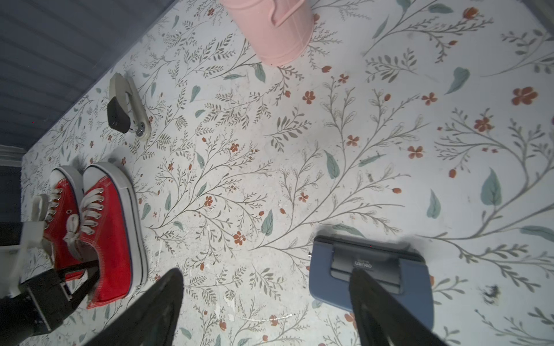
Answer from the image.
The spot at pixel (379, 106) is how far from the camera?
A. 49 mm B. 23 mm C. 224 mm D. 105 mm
C
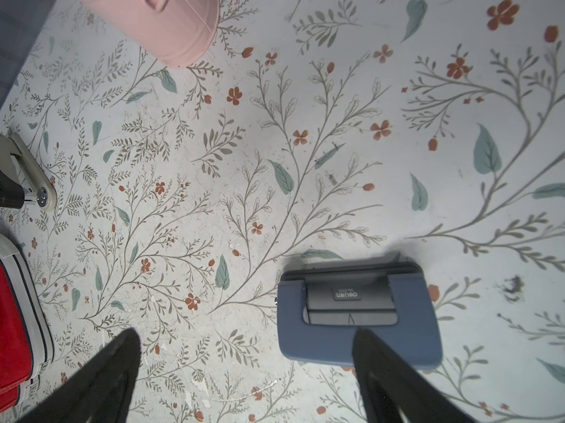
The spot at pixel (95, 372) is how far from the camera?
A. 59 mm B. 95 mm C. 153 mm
A
